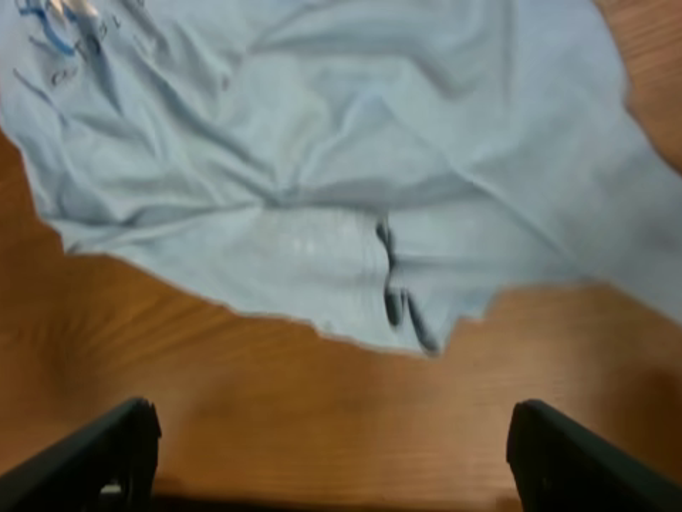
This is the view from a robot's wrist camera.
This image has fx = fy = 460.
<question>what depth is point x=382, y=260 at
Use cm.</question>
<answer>Looks like 31.1 centimeters.</answer>
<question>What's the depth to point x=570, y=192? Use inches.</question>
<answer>The depth is 10.0 inches.</answer>
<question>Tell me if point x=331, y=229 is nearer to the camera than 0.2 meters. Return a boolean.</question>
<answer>false</answer>
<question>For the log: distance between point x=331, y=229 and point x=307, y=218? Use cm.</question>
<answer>Looks like 2.0 centimeters.</answer>
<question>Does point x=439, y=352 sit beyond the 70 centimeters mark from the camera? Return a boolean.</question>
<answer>false</answer>
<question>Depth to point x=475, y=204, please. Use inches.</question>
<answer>10.9 inches from the camera.</answer>
